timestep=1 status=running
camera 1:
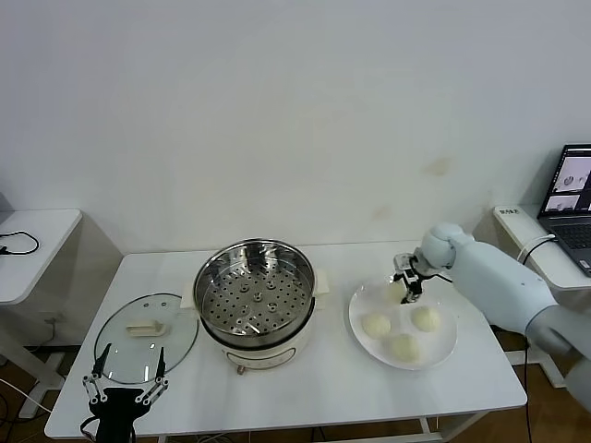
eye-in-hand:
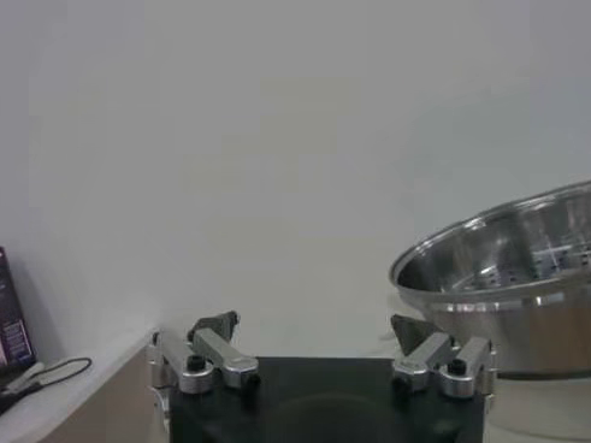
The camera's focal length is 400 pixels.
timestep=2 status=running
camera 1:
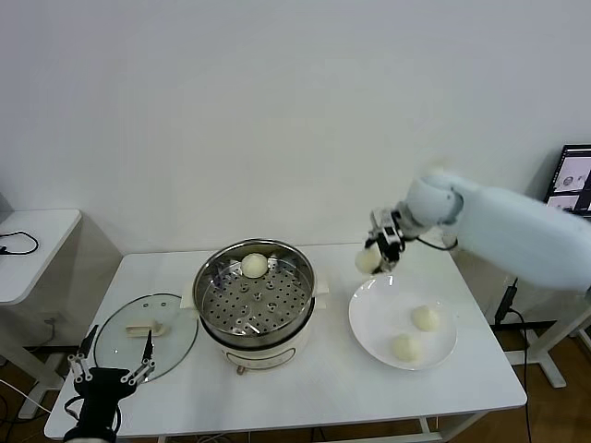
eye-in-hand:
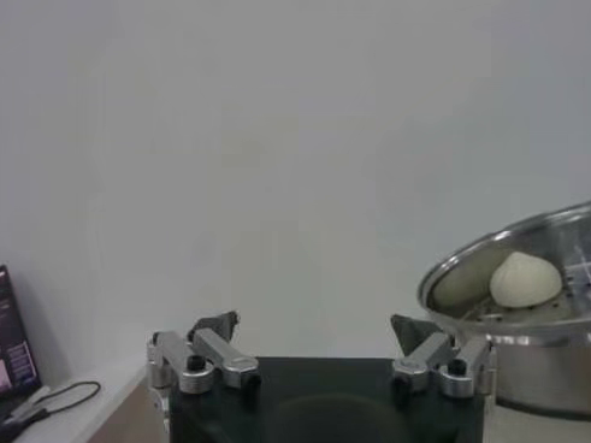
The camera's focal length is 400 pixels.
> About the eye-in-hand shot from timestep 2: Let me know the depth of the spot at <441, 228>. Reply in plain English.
About 67.7 cm from the camera.
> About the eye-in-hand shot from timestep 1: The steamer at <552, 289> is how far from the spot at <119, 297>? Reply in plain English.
~73.7 cm
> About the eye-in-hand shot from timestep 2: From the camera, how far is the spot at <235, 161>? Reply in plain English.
It's 69.8 cm away.
